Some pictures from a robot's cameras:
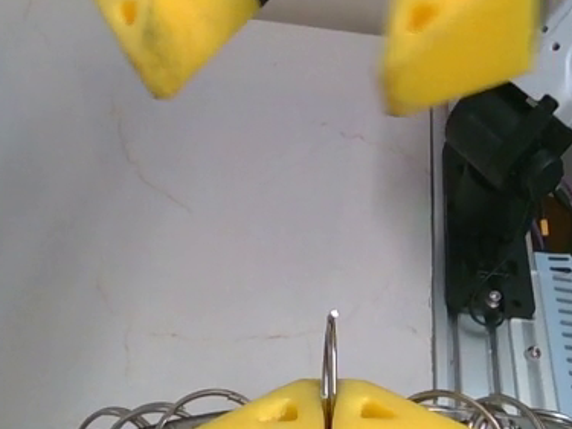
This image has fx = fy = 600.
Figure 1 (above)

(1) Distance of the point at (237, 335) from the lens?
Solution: 457 millimetres.
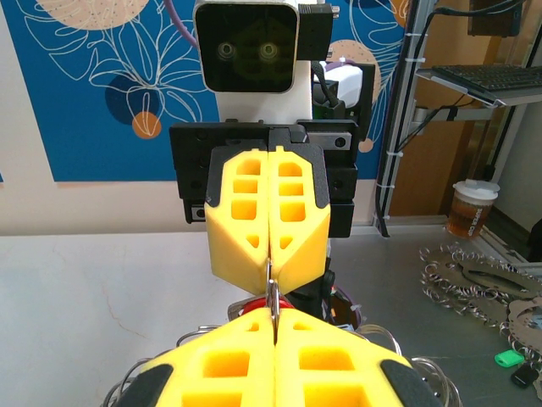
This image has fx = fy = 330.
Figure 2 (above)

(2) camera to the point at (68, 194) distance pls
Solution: About 788 millimetres.
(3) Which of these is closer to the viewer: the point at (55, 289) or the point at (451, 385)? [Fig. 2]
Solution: The point at (451, 385) is in front.
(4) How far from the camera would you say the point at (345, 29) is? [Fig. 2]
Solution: Its depth is about 667 millimetres.
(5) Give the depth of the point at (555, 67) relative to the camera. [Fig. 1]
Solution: Close to 401 millimetres.
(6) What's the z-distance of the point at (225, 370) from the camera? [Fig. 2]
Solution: I'd estimate 74 millimetres.
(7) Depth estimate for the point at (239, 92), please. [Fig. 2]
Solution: Approximately 170 millimetres.
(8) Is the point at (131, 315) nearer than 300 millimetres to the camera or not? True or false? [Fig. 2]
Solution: False.
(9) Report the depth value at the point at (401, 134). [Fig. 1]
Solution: Around 611 millimetres.
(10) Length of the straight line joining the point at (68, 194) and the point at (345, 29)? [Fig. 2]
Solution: Best guess: 726 millimetres.
